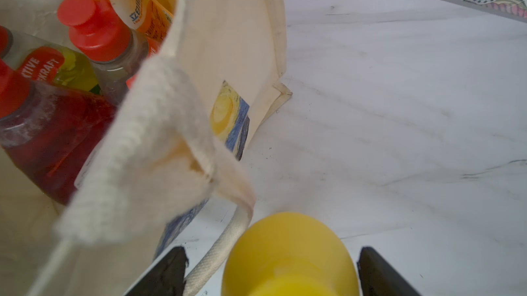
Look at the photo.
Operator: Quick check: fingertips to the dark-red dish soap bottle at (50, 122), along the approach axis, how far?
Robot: approx. 6.6 centimeters
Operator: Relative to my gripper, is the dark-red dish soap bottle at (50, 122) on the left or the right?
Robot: left
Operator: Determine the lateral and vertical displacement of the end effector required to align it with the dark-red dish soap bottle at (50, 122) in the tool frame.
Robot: left: 14.3 centimeters, then up: 3.2 centimeters
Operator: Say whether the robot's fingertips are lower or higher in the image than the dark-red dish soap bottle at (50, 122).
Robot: lower
